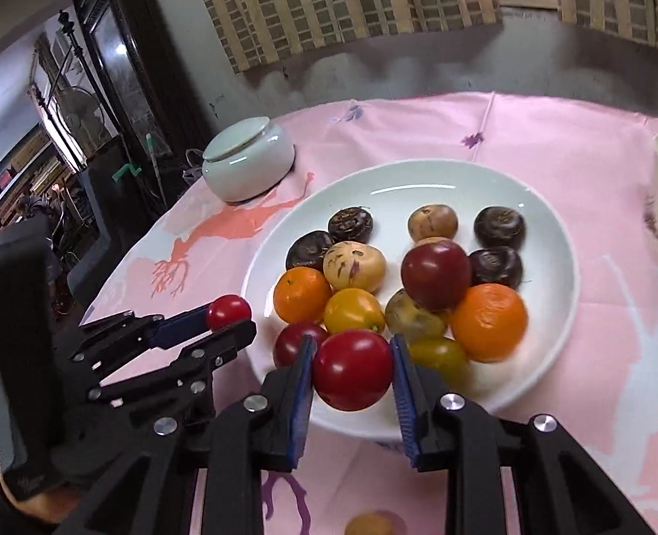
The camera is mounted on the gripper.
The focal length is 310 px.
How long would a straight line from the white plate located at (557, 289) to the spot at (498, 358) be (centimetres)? 6.4 centimetres
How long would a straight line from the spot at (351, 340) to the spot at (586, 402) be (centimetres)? 15.6 centimetres
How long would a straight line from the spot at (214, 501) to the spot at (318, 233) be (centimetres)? 23.8 centimetres
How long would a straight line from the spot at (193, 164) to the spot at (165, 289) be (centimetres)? 101.6 centimetres
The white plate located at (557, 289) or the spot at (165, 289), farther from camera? The spot at (165, 289)
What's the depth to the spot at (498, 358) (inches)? 6.0 inches
